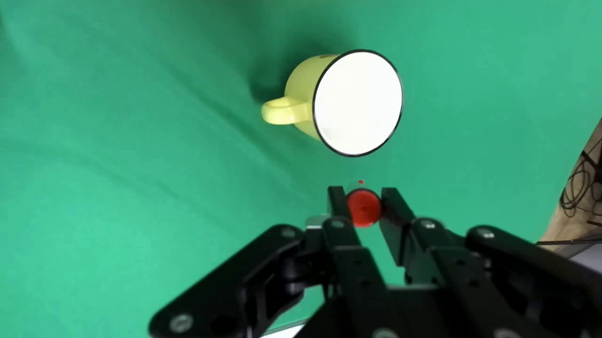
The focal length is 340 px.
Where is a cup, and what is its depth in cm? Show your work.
Location: (341, 101)
Opposite edges: (291, 74), (399, 121)
Size in the image = √((399 − 291)² + (121 − 74)²) = 118 px
Physical size ≈ 11.7 cm
Distance = focal length × physical size / size in the image = 340 × 11.7 / 118 = 33.7 cm
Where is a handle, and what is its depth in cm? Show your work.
Location: (285, 111)
Opposite edges: (261, 114), (309, 106)
Size in the image = √((309 − 261)² + (114 − 106)²) = 49 px
Physical size ≈ 4.3 cm
Distance = focal length × physical size / size in the image = 340 × 4.3 / 49 = 29.8 cm
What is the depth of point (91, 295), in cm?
34.2
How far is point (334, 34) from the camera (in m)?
0.369
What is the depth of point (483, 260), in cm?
11.5
